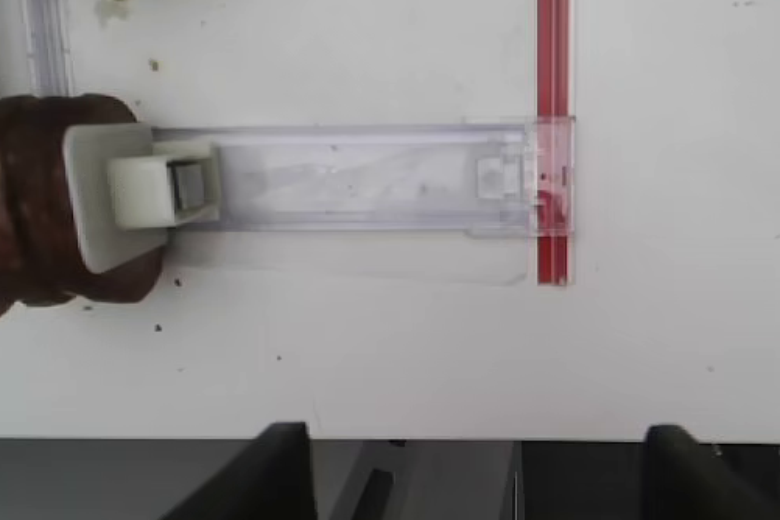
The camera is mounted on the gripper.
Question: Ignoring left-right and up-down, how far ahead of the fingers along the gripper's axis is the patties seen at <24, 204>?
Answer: 97mm.

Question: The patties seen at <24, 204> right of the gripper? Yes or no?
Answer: no

